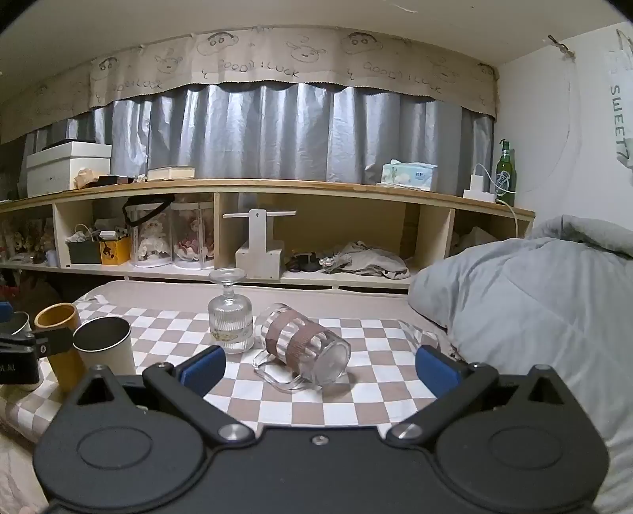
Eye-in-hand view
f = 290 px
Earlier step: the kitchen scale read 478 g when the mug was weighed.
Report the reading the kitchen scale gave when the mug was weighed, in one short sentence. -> The kitchen scale read 478 g.
What's the depth of the green bottle at (505,172) in this frame? A rough figure will do. Write numbers in words. -> ninety-one centimetres
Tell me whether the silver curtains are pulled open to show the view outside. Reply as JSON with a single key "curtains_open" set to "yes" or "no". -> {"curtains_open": "no"}
Between the checkered cloth at (356,399) and the grey duvet at (534,308), which is nearer the lens? -> the checkered cloth
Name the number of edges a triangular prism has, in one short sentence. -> A triangular prism has nine edges.
please estimate depth for pixel (508,121)
A rough figure will do. Write numbers in words. -> ninety-two centimetres
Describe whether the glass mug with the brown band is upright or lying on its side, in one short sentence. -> The glass mug is lying on its side.
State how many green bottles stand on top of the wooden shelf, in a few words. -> One green bottle.
